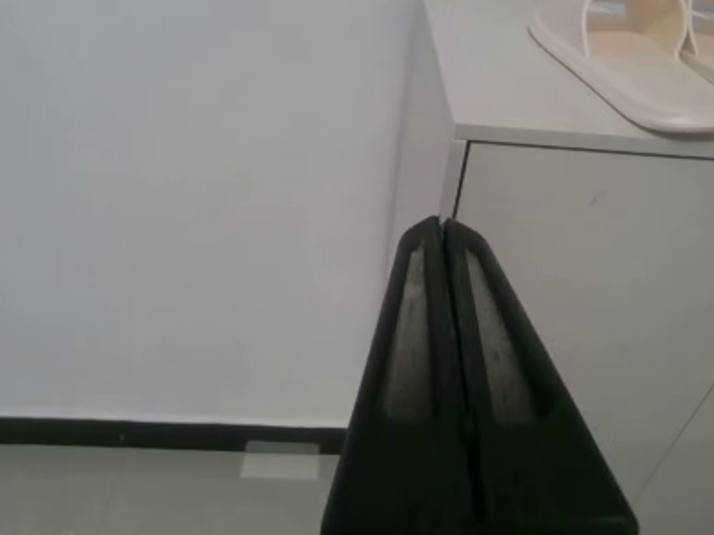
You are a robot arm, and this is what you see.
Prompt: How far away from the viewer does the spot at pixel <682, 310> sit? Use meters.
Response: Roughly 0.446 m from the viewpoint.

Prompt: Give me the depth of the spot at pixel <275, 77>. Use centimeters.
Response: Somewhere near 63.9 cm.

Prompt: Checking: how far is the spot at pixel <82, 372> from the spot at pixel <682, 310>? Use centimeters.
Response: The distance is about 84.2 cm.

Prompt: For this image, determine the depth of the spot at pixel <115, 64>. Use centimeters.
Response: Approximately 63.2 cm.

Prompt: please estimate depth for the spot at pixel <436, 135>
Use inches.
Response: 15.9 in or so.

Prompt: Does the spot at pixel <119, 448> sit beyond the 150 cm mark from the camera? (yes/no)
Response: No.

